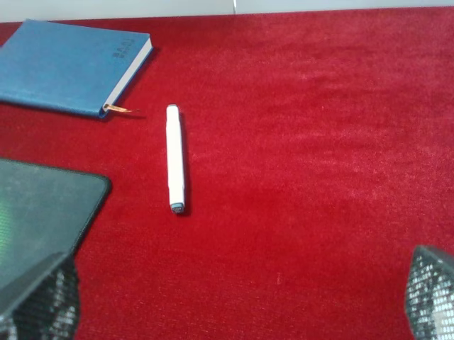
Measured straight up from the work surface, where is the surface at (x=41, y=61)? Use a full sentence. Measured up from the work surface, the surface at (x=41, y=61) is at 1.8 cm.
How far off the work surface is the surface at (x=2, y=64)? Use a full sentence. The surface at (x=2, y=64) is 1.8 cm above the work surface.
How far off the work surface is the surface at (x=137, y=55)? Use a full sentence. The surface at (x=137, y=55) is 1.7 cm above the work surface.
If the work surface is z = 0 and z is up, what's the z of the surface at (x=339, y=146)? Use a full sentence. The surface at (x=339, y=146) is 0.0 cm above the work surface.
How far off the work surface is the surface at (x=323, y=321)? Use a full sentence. Measured up from the work surface, the surface at (x=323, y=321) is at 0.0 cm.
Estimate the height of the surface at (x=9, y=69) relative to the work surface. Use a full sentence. Relative to the work surface, the height of the surface at (x=9, y=69) is 1.8 cm.
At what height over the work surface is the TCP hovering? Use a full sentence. The tool tip's height over the work surface is 25.0 cm.
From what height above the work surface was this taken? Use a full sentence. The lens's height over the work surface is 36.2 cm.
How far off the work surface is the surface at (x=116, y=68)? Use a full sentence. Relative to the work surface, the height of the surface at (x=116, y=68) is 1.8 cm.
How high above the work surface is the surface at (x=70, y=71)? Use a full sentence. The surface at (x=70, y=71) is 1.8 cm above the work surface.
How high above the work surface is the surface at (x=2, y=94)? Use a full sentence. Relative to the work surface, the height of the surface at (x=2, y=94) is 1.7 cm.
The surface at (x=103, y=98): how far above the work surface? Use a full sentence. Relative to the work surface, the height of the surface at (x=103, y=98) is 1.7 cm.
